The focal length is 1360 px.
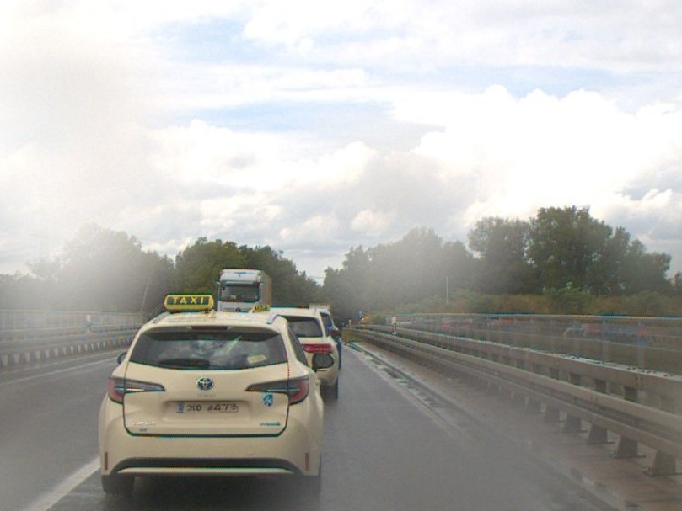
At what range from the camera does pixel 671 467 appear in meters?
11.7

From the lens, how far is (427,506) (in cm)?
1046

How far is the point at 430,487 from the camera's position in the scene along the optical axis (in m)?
11.4

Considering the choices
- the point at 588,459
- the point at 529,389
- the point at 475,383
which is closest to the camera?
the point at 588,459

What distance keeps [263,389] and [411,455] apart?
4.39 meters

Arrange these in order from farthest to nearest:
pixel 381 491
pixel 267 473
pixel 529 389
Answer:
pixel 529 389
pixel 381 491
pixel 267 473

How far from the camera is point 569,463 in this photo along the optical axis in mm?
12859

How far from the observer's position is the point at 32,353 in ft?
116

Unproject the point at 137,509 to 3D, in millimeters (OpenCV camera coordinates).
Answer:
(-1511, 1803, 10063)

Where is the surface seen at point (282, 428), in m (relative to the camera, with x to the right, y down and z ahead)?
(-0.43, 1.21, 9.91)

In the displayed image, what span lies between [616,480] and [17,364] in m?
23.9

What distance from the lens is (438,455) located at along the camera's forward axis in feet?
45.7

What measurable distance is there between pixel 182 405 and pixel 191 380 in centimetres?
21

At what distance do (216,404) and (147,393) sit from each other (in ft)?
1.65

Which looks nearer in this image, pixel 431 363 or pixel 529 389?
pixel 529 389

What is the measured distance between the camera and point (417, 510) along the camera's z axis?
33.6 feet

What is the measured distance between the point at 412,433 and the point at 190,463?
7407mm

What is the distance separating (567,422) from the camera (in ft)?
51.9

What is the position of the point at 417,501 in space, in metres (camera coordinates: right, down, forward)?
(0.61, 1.86, 10.76)

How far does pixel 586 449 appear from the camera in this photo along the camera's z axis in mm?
13750

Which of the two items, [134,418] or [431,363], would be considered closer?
[134,418]

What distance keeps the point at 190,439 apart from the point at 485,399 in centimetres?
1155

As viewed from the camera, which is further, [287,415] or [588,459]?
[588,459]
